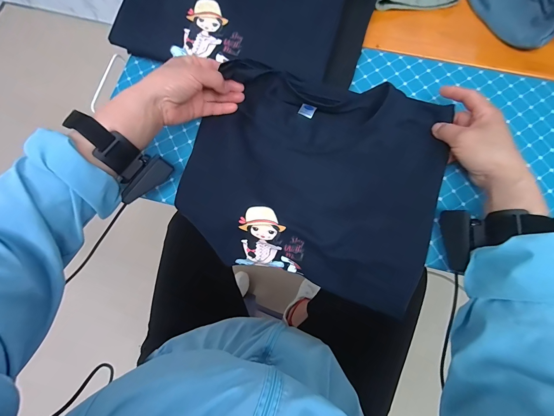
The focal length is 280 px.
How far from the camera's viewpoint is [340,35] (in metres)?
0.379

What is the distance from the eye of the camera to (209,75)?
333 mm

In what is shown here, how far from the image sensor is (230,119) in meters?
0.378

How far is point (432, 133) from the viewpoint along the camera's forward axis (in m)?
0.359

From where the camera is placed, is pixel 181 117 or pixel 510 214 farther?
pixel 181 117

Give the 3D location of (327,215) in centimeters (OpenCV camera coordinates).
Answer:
(6.2, 0.9, 34.2)

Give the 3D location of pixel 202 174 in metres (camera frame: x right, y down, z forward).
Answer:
(-0.093, -0.041, 0.347)

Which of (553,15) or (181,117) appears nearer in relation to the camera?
(181,117)

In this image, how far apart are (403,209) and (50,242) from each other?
0.376 metres

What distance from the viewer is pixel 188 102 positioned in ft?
1.162

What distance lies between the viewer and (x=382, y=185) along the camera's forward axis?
1.125ft

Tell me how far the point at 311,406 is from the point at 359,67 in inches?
16.40

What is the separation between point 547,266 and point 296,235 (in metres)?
0.235

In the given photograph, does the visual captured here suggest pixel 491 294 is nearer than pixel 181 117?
Yes

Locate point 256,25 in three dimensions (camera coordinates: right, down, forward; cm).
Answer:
(-2.9, -26.0, 39.7)

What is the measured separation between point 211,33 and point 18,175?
0.297m

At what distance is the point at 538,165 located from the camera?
1.180ft

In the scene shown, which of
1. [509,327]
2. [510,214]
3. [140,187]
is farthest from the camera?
[140,187]

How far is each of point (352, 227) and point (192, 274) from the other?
38.0 cm

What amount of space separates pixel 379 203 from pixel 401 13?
31.9 centimetres

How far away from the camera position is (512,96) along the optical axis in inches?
15.18

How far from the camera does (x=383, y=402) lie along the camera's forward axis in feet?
1.546

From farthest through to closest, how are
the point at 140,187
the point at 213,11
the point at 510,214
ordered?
1. the point at 213,11
2. the point at 140,187
3. the point at 510,214
